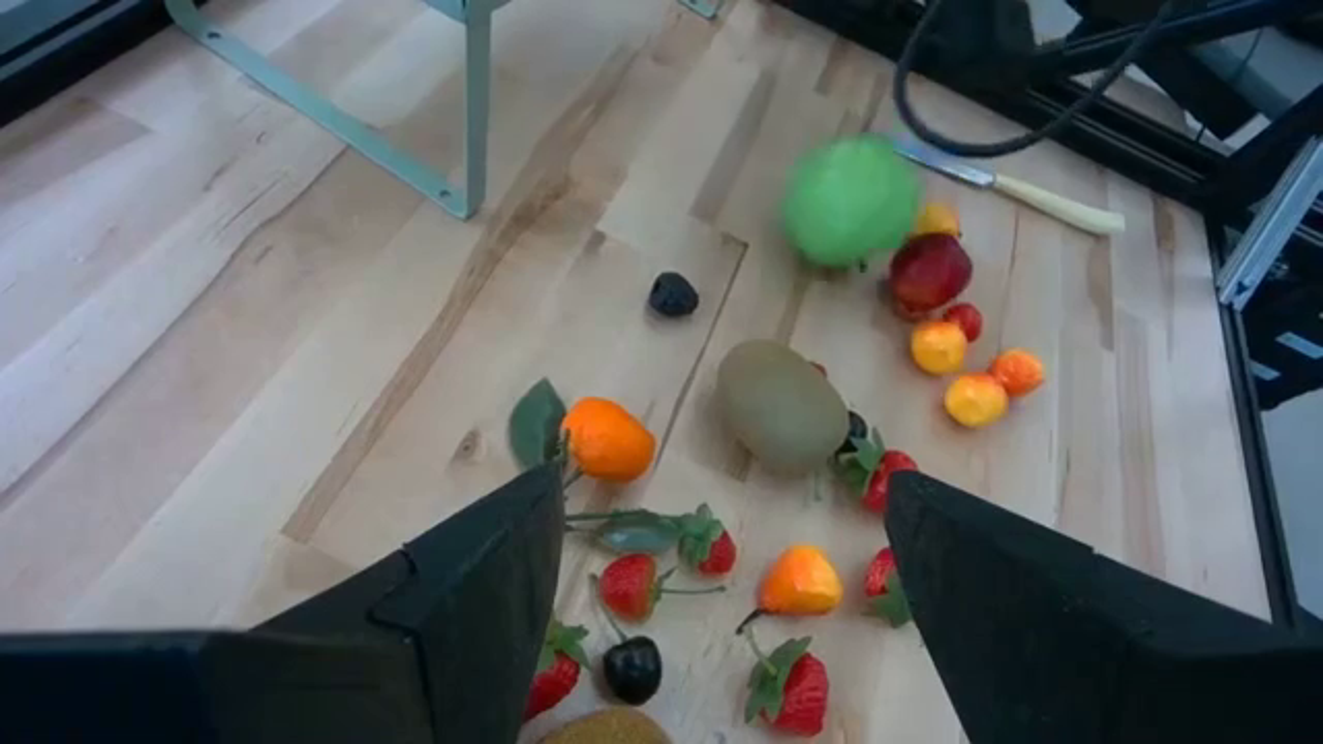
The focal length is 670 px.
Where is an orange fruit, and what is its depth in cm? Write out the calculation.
Position in the image: (976, 399)
Edge pixels: (950, 412), (1002, 386)
Size in pixels = √((1002 − 950)² + (412 − 386)²) = 58 px
Real size ≈ 3.1 cm
Depth = focal length × real size ÷ size in pixels = 670 × 3.1 ÷ 58 = 35.8 cm
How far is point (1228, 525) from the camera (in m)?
0.408
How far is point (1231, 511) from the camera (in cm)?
41.4
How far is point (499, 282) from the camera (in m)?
0.356
